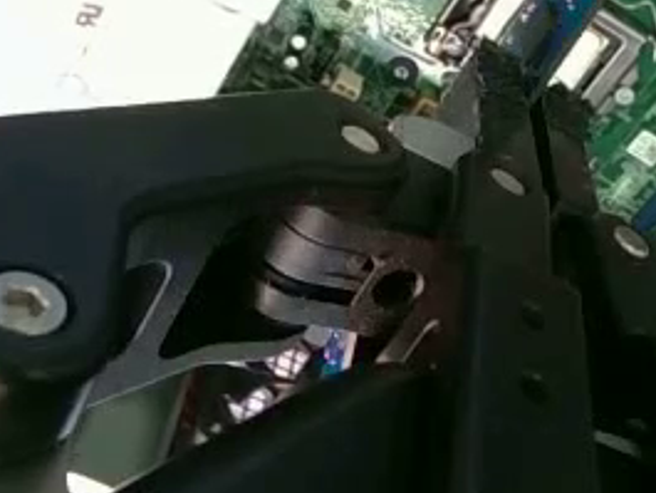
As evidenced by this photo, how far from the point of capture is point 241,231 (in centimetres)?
10.9

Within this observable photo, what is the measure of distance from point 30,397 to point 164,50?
5.57 inches

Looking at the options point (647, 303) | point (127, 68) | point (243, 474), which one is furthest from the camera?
point (127, 68)

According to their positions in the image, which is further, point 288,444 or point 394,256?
point 394,256

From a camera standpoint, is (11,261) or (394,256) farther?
(394,256)

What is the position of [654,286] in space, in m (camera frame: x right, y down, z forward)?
(0.040, 0.005, 0.117)

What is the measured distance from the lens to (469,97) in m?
0.16

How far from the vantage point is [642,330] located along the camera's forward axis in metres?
0.10

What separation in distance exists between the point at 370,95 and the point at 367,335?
25.2 cm

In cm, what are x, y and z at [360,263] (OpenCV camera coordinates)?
(0.4, 0.2, 11.3)

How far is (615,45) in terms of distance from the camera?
1.084 feet

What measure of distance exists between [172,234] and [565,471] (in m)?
0.04

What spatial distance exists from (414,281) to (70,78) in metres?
0.12

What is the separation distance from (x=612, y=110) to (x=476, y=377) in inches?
11.40

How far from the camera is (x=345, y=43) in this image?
349mm

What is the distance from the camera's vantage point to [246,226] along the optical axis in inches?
4.26

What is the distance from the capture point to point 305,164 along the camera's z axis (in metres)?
0.10

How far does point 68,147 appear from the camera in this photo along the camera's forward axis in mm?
92

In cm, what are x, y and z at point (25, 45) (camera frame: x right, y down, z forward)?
(-6.1, -4.1, 20.5)

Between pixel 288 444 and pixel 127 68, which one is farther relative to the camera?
pixel 127 68

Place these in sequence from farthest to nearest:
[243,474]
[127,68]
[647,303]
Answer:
1. [127,68]
2. [647,303]
3. [243,474]

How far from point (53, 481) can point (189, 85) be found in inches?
5.54

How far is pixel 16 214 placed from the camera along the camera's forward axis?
0.08 meters
